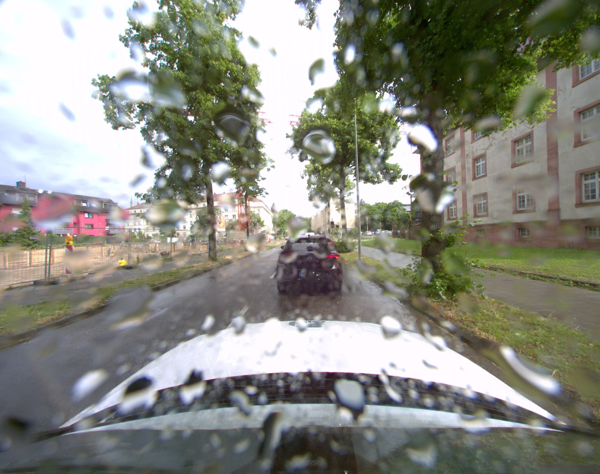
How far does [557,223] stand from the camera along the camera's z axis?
13.5m

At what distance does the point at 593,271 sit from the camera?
19.2 ft

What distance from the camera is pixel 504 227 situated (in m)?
17.2

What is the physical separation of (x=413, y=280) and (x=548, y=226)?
1551 centimetres

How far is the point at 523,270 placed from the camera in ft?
21.8

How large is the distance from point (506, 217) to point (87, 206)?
81701 millimetres

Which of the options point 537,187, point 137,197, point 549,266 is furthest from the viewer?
point 537,187

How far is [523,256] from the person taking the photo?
9.22 meters

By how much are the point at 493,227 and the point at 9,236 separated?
216 ft

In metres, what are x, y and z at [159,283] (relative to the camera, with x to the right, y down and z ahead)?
(-4.84, 1.58, 7.52)

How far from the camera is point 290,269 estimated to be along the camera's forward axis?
5.63 m

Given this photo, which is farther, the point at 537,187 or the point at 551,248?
the point at 537,187

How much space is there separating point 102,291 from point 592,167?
22.1 meters

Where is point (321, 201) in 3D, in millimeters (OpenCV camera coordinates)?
(2226, -4291, 28216)

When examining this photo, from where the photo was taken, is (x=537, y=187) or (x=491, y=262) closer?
(x=491, y=262)

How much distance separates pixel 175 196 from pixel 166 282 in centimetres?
572

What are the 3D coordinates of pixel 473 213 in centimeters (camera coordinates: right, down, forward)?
(1532, -197, 2025)

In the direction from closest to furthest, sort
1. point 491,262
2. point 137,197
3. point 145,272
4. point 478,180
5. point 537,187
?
point 491,262 < point 145,272 < point 137,197 < point 537,187 < point 478,180

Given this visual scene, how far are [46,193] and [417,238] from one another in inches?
3182

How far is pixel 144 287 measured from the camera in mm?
6903

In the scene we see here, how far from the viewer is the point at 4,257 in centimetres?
3206

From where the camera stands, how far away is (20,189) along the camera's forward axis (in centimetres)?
4895

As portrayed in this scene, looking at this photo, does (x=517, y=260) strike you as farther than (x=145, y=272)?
No
